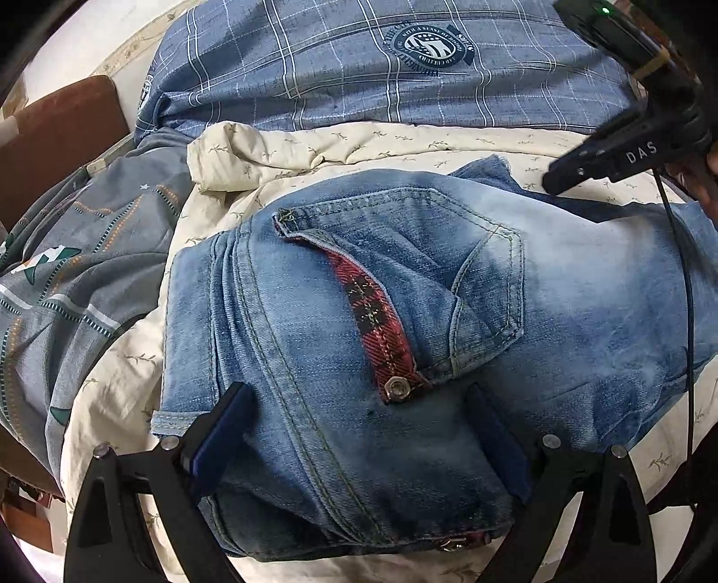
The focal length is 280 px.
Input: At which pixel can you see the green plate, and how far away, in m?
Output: I can't tell, because I don't see any green plate.
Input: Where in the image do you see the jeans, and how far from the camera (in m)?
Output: (404,323), 0.11 meters
